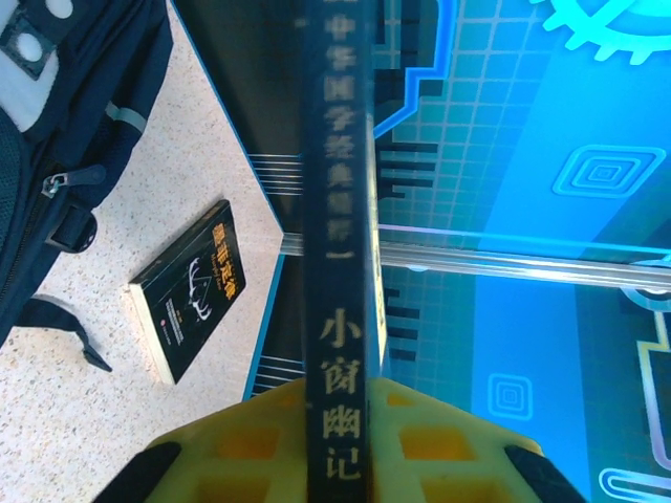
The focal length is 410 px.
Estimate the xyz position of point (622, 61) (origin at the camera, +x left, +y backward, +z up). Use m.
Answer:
(-0.307, -0.431, 0.203)

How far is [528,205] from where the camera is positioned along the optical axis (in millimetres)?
682

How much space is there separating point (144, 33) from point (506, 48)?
0.363 metres

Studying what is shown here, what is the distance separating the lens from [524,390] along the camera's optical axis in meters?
0.733

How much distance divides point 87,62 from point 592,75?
49.3 cm

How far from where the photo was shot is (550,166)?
0.590 m

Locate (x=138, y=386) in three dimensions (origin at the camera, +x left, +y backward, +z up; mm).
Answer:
(212, -436, -146)

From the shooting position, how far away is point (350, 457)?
59 mm

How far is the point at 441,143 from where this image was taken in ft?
1.925

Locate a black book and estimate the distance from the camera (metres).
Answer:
(189, 288), 0.489 metres

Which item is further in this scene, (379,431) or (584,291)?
(584,291)

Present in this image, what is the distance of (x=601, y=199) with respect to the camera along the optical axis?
0.636 meters

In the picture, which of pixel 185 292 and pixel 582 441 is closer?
pixel 185 292

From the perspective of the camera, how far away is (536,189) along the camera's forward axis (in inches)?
25.23

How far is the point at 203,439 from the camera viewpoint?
0.065 m

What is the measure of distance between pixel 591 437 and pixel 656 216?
0.382 meters

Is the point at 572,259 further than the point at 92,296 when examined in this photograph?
Yes

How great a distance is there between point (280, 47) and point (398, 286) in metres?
0.531
